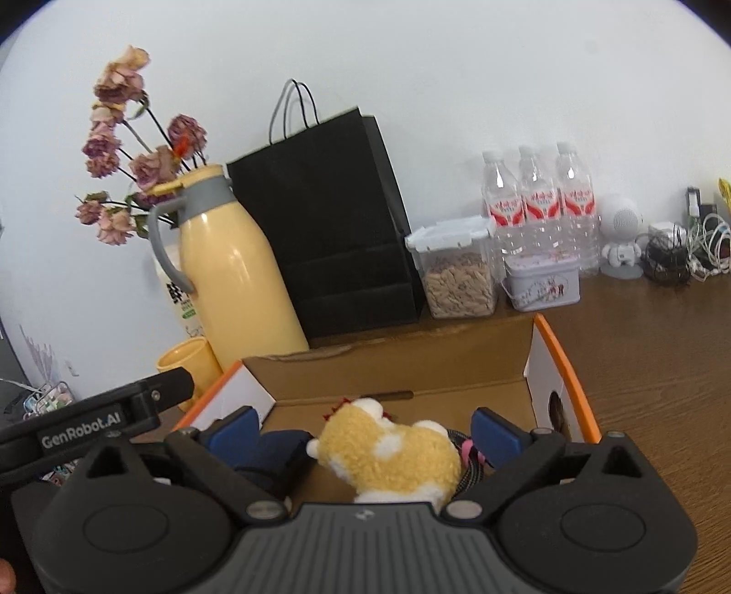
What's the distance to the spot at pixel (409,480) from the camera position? 17.9 centimetres
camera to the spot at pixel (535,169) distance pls 44.0 centimetres
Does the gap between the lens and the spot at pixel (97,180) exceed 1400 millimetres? no
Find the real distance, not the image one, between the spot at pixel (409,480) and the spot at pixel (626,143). 62.0 centimetres
